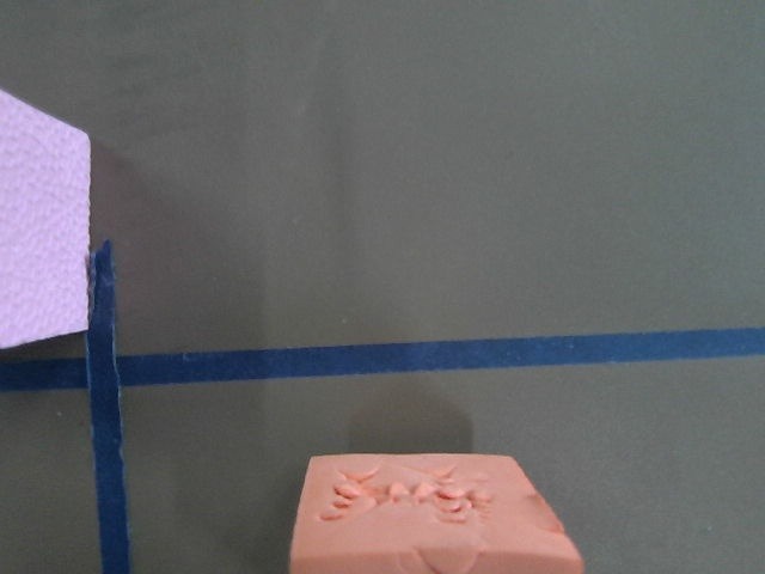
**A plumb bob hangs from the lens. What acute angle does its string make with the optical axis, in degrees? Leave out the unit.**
4

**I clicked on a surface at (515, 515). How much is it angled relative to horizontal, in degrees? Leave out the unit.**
85

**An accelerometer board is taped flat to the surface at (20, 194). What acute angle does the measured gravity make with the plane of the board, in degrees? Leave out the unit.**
2

